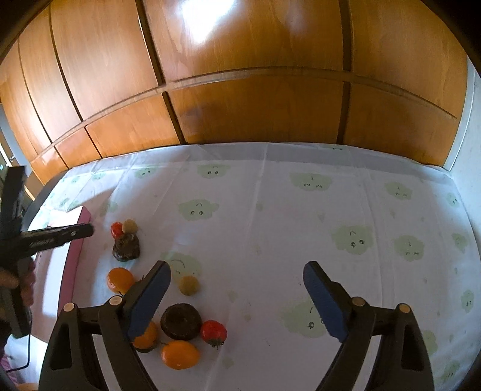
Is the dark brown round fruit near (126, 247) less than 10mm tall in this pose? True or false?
false
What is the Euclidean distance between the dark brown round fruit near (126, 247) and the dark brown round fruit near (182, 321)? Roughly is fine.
138mm
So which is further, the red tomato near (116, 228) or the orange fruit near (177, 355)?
the red tomato
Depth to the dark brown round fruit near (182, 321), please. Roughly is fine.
159mm
